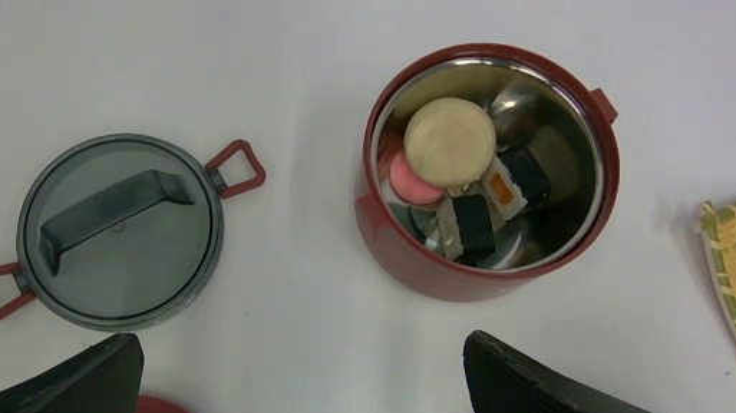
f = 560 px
* **lateral gap from the fingertips to the handle at (227, 191) (mm; positive means left):** +51
* **left or right from the gripper to the grey lid:** left
* **the grey lid ahead of fingertips along the tool axis (mm):** 187
